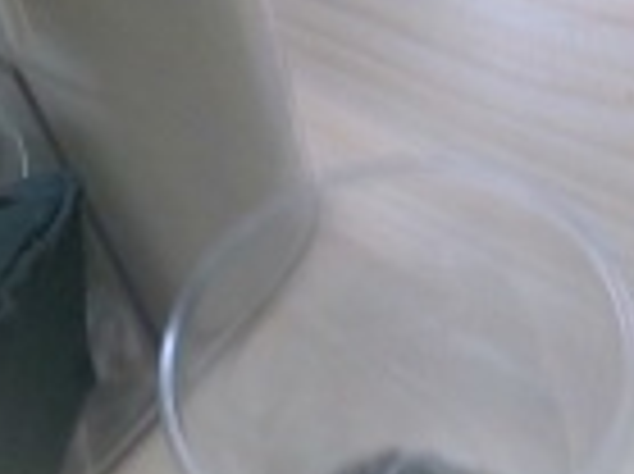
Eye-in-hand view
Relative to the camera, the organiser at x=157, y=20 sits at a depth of 189mm.
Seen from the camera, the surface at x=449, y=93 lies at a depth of 309mm.
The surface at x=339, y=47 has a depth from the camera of 331mm.
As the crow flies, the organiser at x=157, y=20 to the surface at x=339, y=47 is 149mm.
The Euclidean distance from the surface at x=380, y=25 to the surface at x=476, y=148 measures 67mm.
